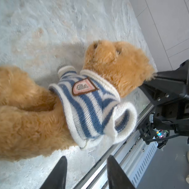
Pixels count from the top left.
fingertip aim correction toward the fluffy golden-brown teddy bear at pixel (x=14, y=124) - 8 cm to the left, 2 cm up
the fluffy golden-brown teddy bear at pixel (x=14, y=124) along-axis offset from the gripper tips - 3 cm
